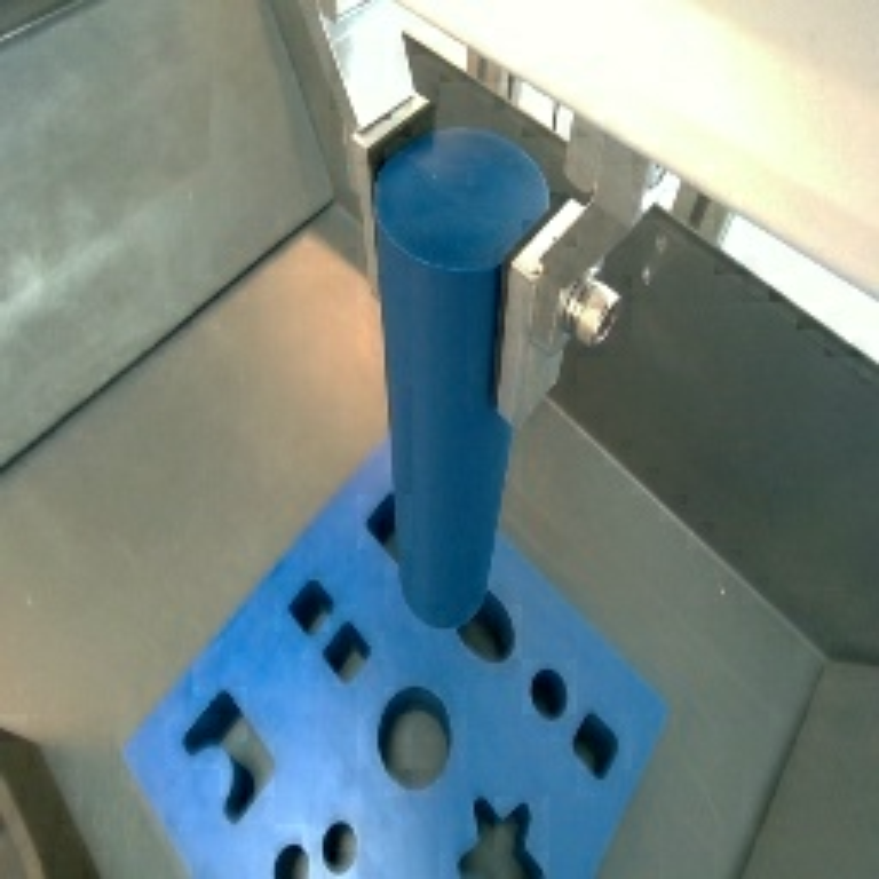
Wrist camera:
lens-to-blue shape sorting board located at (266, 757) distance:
33.8 centimeters
